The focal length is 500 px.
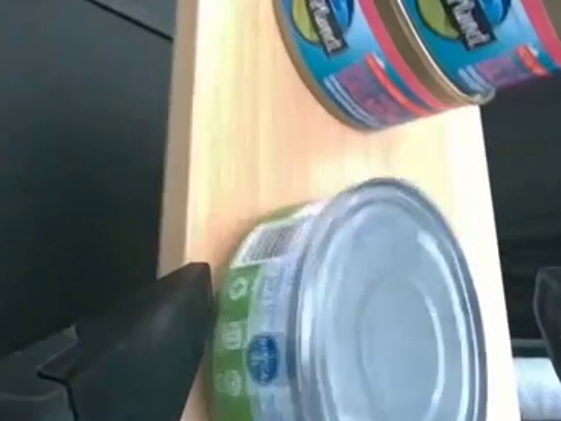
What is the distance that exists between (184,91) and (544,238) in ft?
3.288

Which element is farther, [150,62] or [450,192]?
[150,62]

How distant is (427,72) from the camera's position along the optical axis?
0.483ft

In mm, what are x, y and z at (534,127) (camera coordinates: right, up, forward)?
(543, 177, 1009)

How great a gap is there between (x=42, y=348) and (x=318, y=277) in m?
0.053

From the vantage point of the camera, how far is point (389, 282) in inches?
4.74

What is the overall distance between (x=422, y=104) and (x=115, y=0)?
21.4cm

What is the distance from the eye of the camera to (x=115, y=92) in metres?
0.286

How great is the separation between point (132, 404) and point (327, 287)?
0.146 feet

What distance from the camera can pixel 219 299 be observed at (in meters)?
0.119

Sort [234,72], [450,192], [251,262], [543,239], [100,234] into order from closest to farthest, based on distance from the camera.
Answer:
1. [251,262]
2. [234,72]
3. [450,192]
4. [100,234]
5. [543,239]

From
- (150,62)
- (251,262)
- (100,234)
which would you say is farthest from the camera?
(150,62)

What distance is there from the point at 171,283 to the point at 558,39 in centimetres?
11.6

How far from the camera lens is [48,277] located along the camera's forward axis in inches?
9.55

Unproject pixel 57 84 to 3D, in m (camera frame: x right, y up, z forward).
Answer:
(-0.113, 0.064, 0.264)

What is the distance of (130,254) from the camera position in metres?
0.273

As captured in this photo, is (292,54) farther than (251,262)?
Yes

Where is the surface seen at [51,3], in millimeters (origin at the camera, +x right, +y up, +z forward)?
(-119, 108, 269)

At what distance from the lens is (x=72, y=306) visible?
0.813 feet

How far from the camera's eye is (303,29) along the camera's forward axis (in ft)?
0.522

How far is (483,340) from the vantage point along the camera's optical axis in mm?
140

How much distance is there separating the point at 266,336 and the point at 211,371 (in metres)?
0.019

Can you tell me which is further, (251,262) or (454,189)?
(454,189)
